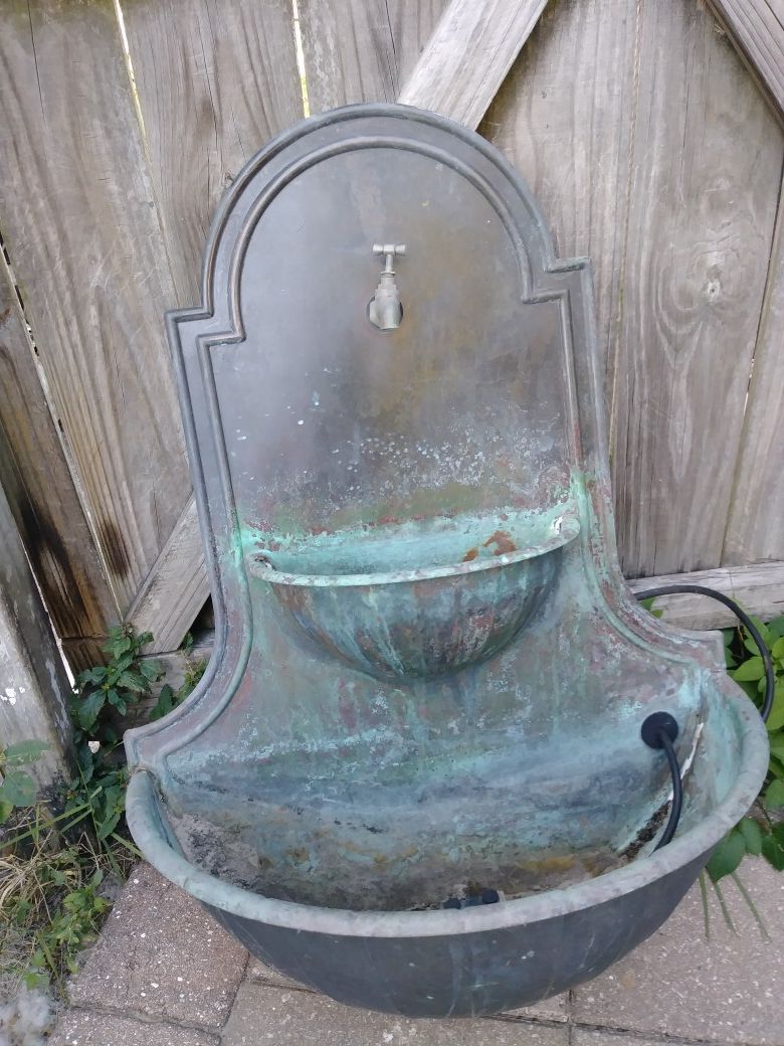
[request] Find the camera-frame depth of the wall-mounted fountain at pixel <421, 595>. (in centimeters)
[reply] Depth: 75.9 cm.
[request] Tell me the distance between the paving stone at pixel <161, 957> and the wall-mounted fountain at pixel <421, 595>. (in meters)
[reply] approx 0.437 m
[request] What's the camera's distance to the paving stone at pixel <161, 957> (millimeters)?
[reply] Its depth is about 931 mm.
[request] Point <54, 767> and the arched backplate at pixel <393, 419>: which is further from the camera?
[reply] point <54, 767>
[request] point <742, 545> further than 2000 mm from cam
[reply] no
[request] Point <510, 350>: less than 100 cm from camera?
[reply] yes
